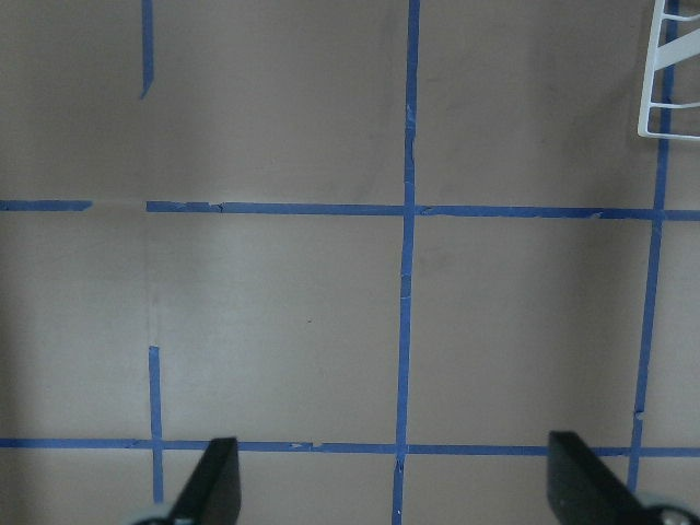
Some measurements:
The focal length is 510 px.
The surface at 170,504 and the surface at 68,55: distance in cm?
about 45.2 cm
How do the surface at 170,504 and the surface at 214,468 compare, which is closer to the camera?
the surface at 214,468
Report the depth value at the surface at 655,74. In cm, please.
about 47.0 cm
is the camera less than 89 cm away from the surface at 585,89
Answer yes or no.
yes
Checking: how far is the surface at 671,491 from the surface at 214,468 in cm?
about 56.6 cm
